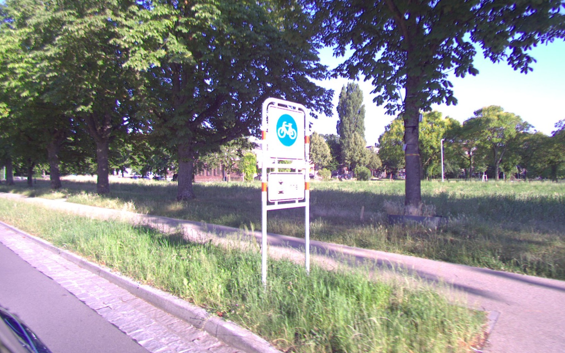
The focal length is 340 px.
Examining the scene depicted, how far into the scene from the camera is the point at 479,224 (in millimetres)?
7707

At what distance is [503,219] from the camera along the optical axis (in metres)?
9.69

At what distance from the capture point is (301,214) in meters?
11.1

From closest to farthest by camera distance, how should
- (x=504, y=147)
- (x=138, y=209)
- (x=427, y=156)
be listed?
1. (x=138, y=209)
2. (x=504, y=147)
3. (x=427, y=156)

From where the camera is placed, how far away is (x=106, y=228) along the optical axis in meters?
8.59

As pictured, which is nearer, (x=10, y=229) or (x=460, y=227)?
(x=460, y=227)

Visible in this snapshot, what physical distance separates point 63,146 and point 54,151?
3.50 feet

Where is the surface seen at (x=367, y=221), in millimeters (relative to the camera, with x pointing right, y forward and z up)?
(2275, 8907, -1170)

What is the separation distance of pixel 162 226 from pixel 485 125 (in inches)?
1271

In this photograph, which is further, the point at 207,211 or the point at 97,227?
the point at 207,211

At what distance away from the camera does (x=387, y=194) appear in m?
23.4

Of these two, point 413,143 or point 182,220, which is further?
point 182,220

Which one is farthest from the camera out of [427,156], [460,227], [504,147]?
[427,156]

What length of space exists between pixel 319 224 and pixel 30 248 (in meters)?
6.77

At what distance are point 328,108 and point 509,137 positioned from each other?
27.1 metres

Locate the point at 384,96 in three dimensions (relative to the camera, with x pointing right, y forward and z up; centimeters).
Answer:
(251, 816, 193)

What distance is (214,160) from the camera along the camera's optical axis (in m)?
50.0

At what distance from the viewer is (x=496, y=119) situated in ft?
102

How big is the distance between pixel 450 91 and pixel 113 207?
1350 cm

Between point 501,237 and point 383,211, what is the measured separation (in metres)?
2.52

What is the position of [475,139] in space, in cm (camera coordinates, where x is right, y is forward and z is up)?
(1980, 3372, 372)

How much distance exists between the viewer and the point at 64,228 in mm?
9619

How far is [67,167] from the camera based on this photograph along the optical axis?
3697cm
